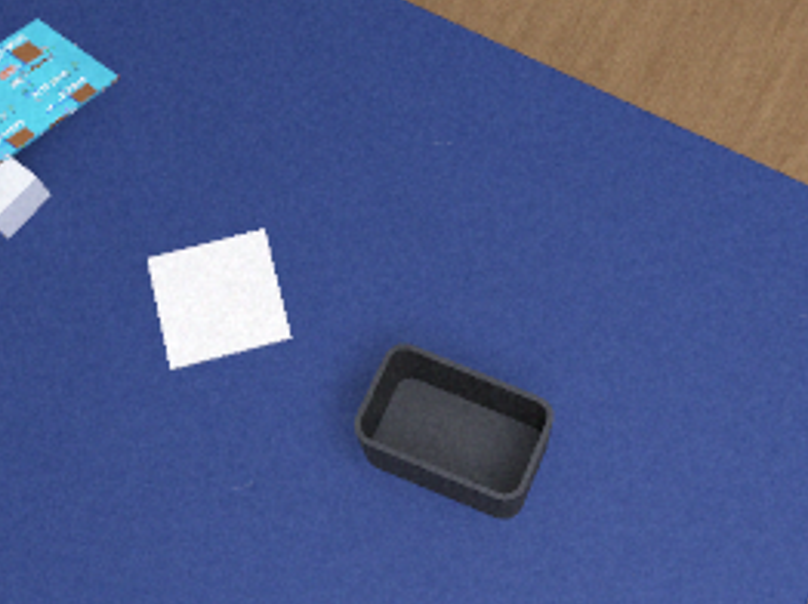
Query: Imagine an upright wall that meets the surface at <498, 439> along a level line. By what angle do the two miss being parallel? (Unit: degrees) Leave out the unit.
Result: 90
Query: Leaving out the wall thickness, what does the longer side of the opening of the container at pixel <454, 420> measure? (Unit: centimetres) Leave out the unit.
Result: 9.4
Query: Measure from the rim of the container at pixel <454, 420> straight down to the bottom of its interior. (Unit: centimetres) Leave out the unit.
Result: 5.7
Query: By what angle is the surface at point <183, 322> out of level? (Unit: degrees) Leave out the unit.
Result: 0
